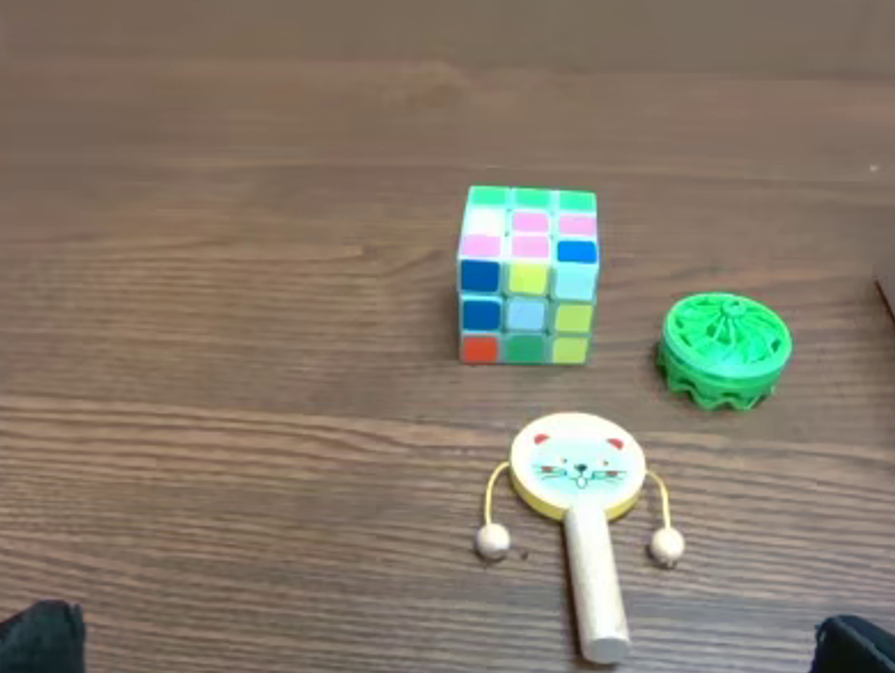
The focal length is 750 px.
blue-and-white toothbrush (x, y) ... not in view
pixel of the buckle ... not visible
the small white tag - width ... no small white tag visible
required jaw opening for the green round toy ... 5.2 centimetres
pastel puzzle cube (x, y) ... (531, 272)
